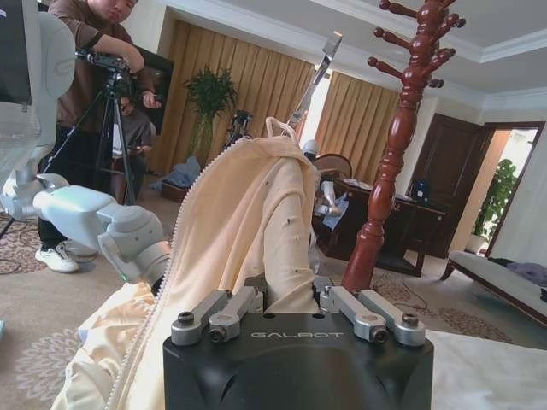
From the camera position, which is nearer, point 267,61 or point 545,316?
point 545,316

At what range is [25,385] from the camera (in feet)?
3.802

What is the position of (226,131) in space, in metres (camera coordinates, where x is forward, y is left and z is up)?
(4.808, 0.608, 1.093)

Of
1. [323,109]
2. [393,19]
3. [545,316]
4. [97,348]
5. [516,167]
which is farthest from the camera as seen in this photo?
[323,109]

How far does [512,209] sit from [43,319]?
4.848m

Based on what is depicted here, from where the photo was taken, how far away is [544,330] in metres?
3.179

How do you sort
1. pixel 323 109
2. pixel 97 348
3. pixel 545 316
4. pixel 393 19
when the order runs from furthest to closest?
pixel 323 109
pixel 393 19
pixel 545 316
pixel 97 348

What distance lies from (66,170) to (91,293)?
0.671 metres

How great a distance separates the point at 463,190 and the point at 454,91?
4.804ft

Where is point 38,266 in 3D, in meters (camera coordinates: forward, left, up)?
(1.893, 1.320, -0.342)

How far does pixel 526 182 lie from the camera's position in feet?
13.228

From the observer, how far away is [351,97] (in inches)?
202.49

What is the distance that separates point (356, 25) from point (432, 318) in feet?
10.152

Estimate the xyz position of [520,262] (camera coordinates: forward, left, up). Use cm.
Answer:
(385.1, -291.8, -64.8)

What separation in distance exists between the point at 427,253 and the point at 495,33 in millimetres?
3036

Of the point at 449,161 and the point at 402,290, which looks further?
the point at 449,161

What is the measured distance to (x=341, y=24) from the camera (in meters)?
3.747

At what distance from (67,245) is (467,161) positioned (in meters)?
5.152

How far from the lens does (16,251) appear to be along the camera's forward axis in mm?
1995

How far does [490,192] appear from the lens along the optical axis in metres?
5.143

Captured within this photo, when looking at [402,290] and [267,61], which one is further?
[267,61]

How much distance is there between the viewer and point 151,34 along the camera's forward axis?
4.093 metres

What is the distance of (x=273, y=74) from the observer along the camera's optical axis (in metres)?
4.821
